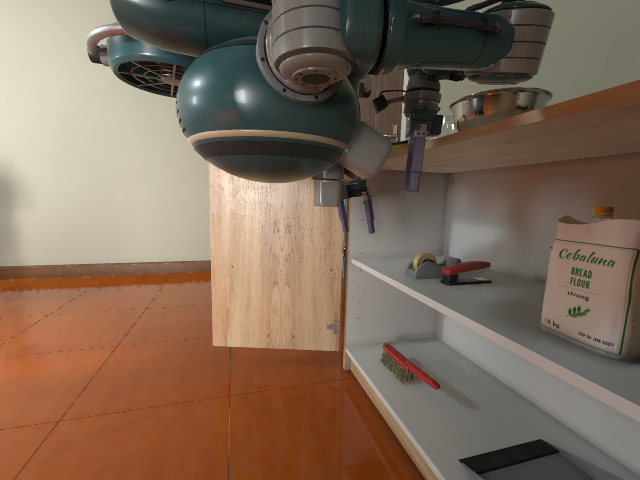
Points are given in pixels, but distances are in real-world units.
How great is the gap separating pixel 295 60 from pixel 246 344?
1.101m

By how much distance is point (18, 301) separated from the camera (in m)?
1.856

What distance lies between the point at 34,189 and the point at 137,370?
2055 mm

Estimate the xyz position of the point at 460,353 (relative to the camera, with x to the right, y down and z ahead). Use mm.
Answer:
(535, 432, 1154)

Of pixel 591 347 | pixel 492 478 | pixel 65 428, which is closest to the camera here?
pixel 591 347

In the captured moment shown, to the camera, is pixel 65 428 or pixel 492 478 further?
pixel 65 428

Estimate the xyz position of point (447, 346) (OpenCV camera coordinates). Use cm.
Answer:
(50.8, 42.4, 120.7)

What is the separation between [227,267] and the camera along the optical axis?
1.150 m

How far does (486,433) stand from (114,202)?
2.795 meters

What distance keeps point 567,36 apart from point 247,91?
3.098 feet

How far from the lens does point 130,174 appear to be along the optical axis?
2457 mm

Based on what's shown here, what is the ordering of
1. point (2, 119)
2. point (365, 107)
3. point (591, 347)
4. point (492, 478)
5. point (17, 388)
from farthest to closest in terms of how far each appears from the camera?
1. point (2, 119)
2. point (365, 107)
3. point (17, 388)
4. point (492, 478)
5. point (591, 347)

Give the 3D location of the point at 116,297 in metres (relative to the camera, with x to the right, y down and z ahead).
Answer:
(-1.324, 0.374, 1.973)

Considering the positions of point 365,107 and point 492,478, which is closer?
point 492,478

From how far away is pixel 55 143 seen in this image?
7.530 ft

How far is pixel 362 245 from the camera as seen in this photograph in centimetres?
114.5

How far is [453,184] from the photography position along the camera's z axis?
46.49 inches

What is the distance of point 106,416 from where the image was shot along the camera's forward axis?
3.004 ft

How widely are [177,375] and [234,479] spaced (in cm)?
53.1

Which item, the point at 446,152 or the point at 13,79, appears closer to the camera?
the point at 446,152

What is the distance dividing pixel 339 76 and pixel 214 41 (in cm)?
23.8

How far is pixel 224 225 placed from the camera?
1.129 metres

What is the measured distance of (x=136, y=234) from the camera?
2.528 m
